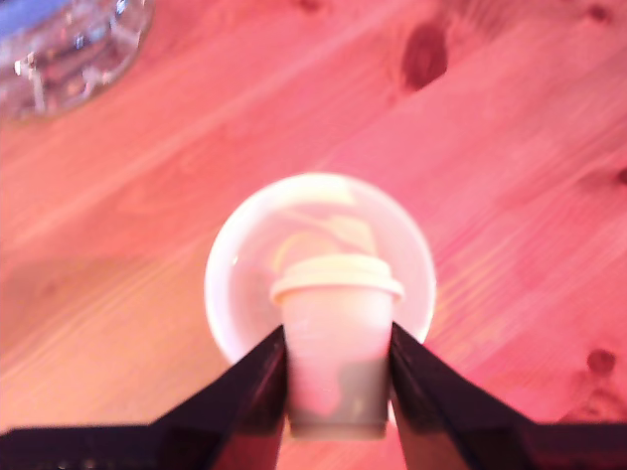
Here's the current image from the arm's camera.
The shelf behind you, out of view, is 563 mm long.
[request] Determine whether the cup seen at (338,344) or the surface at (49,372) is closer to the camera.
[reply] the cup seen at (338,344)
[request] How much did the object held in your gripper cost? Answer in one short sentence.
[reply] I can't tell its price from the photo.
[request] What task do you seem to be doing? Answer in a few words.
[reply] Moving a small cup-shaped object over a round container
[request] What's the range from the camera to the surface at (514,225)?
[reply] 9.0 in
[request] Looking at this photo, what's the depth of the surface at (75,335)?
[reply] 8.3 in
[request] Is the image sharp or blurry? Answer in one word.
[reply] Blurry
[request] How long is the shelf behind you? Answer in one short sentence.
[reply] The shelf behind me is 563 mm long.
